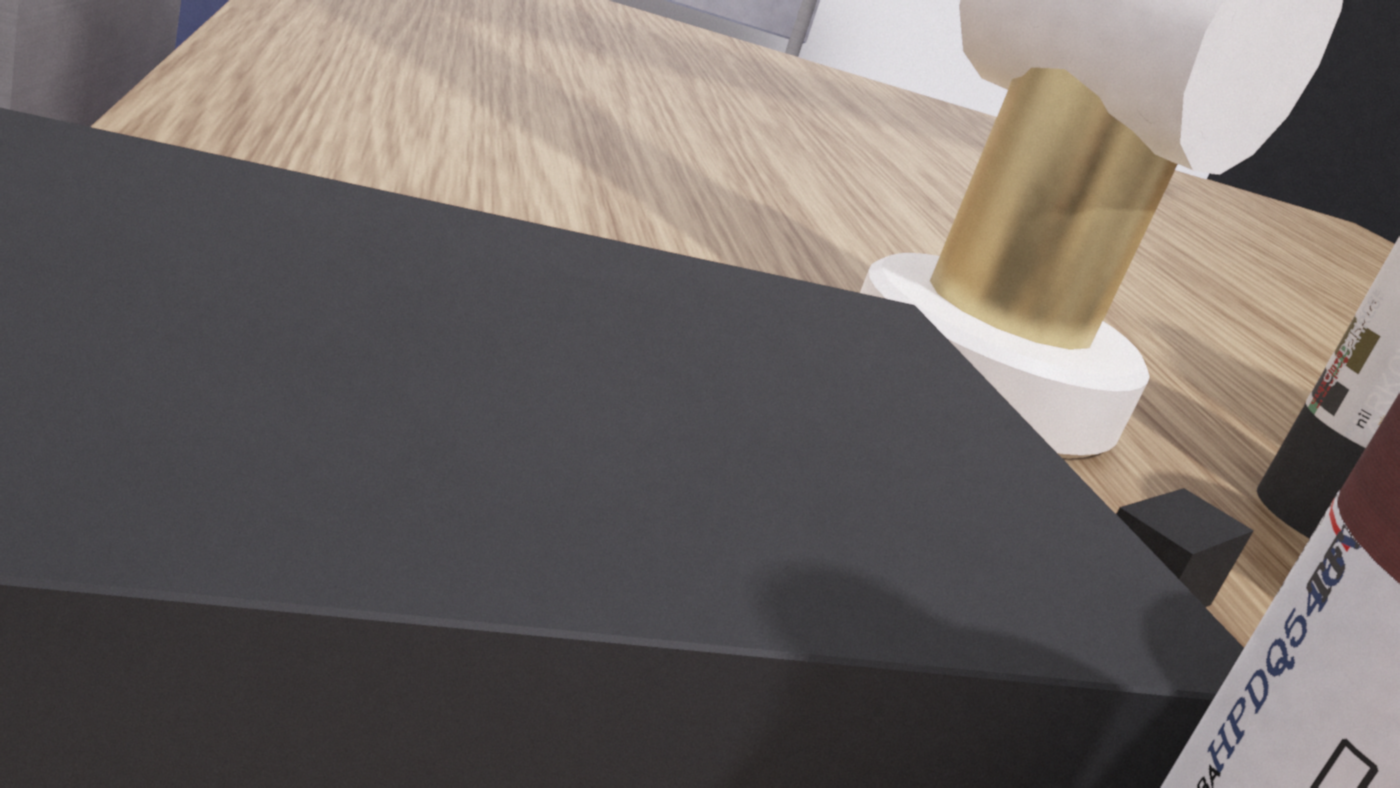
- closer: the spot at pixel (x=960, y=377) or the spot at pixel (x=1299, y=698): the spot at pixel (x=1299, y=698)
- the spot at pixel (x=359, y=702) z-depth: 17 cm
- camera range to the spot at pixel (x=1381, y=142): 401 cm
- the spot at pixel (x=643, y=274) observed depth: 32 cm
